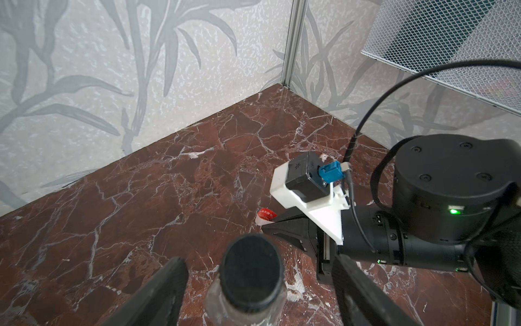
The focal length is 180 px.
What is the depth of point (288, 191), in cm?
16.3
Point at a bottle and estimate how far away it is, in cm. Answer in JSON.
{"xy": [247, 293], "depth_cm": 7.2}
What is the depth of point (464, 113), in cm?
45.2
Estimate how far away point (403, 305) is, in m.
0.305
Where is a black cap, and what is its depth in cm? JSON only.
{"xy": [252, 268], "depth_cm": 7.7}
